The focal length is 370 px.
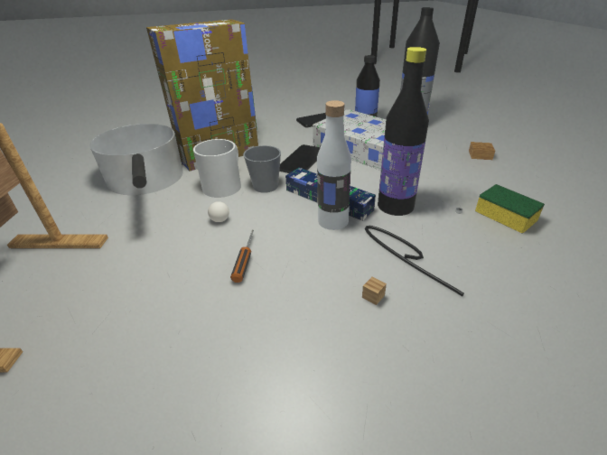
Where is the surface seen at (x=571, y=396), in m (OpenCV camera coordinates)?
(0.322, 0.203, 0.429)

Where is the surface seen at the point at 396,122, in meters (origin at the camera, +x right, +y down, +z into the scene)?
(0.161, -0.183, 0.638)

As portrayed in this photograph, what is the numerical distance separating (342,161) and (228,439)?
43.1 centimetres

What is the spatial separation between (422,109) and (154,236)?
532 millimetres

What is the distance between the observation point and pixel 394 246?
0.67 m

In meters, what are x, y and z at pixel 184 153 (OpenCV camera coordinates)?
(-0.273, -0.173, 0.889)

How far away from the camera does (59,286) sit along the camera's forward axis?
619 millimetres

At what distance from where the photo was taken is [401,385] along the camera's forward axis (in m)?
0.45

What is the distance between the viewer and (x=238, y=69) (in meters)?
0.86

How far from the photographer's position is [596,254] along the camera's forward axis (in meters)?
0.63

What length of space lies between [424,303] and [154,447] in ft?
1.28

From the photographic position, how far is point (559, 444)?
0.39m

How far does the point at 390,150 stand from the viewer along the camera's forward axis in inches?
26.45

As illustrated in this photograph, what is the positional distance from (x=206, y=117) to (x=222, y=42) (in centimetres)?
16.3

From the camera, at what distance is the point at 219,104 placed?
87.5cm

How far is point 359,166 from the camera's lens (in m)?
0.91

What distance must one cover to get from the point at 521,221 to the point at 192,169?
2.379 ft
